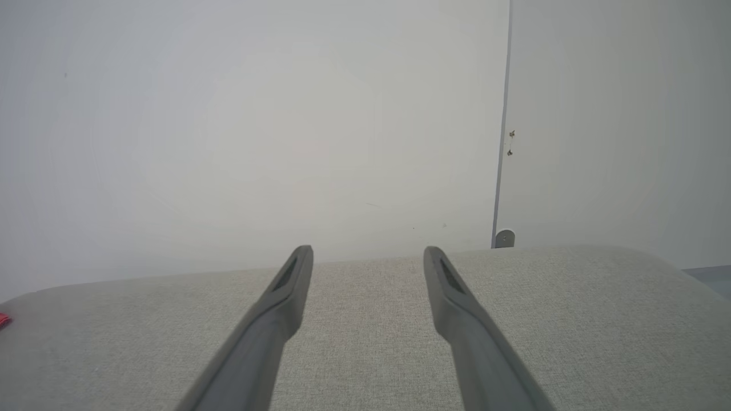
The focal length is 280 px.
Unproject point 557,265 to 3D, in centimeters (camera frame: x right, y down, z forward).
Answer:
(23.1, 7.3, 33.0)

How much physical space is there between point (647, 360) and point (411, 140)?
0.41 metres

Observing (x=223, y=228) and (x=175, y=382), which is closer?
(x=175, y=382)

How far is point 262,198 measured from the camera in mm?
546

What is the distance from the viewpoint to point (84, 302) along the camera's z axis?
41.7cm

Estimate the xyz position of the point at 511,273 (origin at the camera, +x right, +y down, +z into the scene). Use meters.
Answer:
(0.176, 0.082, 0.331)

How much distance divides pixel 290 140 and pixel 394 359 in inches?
15.59

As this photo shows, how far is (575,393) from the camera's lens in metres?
0.20

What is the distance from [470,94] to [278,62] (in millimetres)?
324

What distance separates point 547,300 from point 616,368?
8.1 cm

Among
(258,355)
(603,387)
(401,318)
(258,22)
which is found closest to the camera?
(258,355)

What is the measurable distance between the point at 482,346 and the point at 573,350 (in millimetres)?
236

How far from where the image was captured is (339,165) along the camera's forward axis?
52.4cm

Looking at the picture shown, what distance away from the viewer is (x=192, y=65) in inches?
17.76

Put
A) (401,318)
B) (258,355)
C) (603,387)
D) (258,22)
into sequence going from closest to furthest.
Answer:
1. (258,355)
2. (603,387)
3. (401,318)
4. (258,22)

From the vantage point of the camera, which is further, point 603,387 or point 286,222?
point 286,222

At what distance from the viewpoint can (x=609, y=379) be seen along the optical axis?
203mm

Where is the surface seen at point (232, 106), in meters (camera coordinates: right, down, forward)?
(-0.227, -0.169, 0.480)

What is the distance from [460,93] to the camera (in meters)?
0.47

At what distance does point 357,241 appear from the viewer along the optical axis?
584 mm

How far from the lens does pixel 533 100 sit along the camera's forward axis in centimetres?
48.0

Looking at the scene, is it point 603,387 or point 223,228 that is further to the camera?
point 223,228

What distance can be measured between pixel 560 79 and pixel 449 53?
0.657 feet
